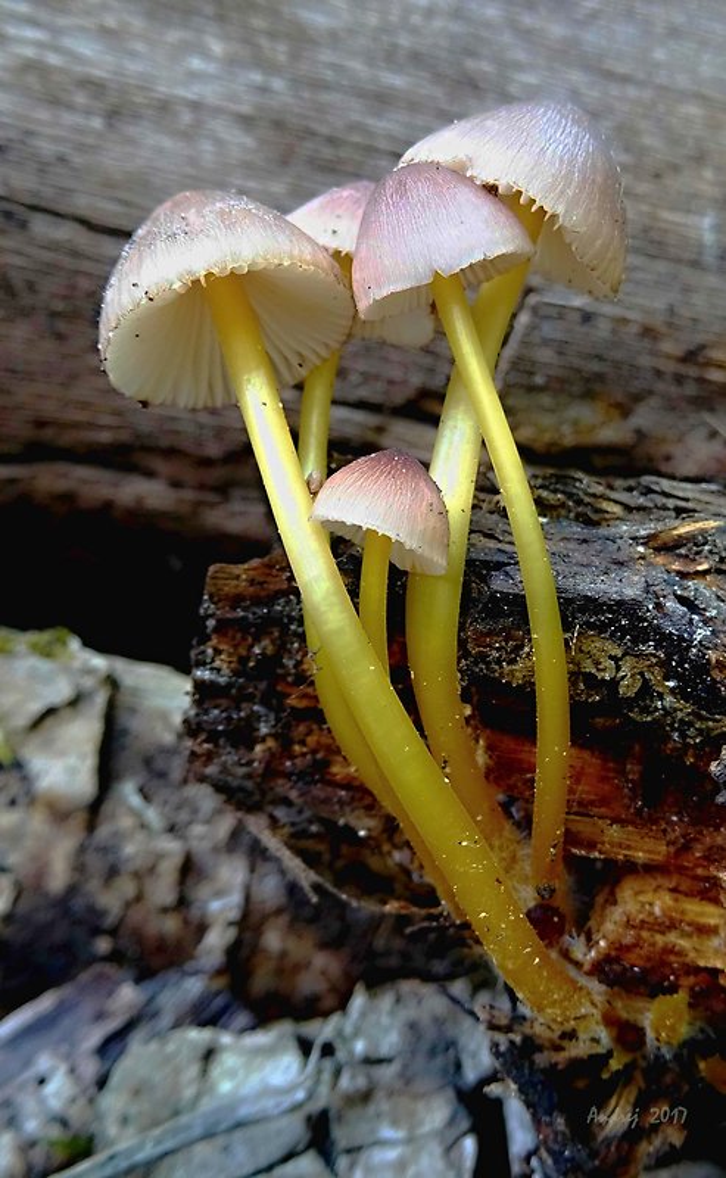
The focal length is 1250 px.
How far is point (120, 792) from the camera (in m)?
0.133
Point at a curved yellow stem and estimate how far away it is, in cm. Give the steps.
Position in the image: (377, 694)
Edge pixels: (206, 287), (554, 1024)
Apparent size = √((554 − 206)² + (1024 − 287)²) = 815 px
Real size ≈ 6.1 cm
Distance = focal length × real size / apparent size = 1250 × 6.1 / 815 = 9.4 cm
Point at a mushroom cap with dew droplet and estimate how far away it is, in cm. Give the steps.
Position in the image: (178, 309)
Edge pixels: (99, 333), (335, 262)
Apparent size = √((335 − 99)² + (333 − 262)²) = 246 px
Real size ≈ 1.9 cm
Distance = focal length × real size / apparent size = 1250 × 1.9 / 246 = 9.7 cm
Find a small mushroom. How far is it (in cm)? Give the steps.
Position in the image: (228, 364)
Edge pixels: (170, 205), (552, 1024)
Apparent size = √((552 − 170)² + (1024 − 205)²) = 904 px
Real size ≈ 6.8 cm
Distance = focal length × real size / apparent size = 1250 × 6.8 / 904 = 9.4 cm
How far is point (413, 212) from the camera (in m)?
0.092
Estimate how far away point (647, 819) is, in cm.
9.7
